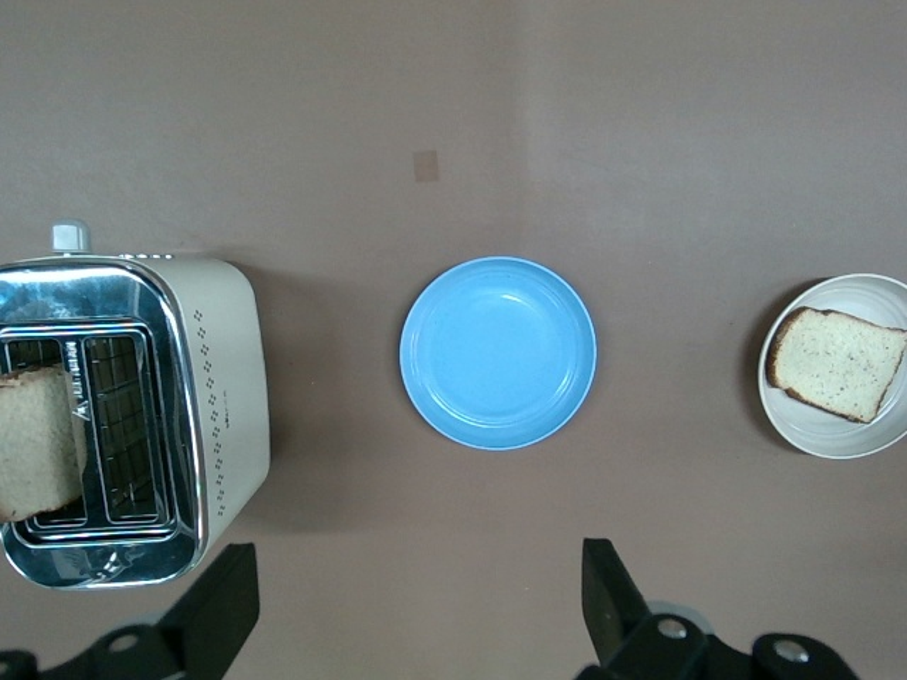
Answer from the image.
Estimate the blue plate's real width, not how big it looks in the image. 19.9 centimetres
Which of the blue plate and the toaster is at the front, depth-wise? The toaster
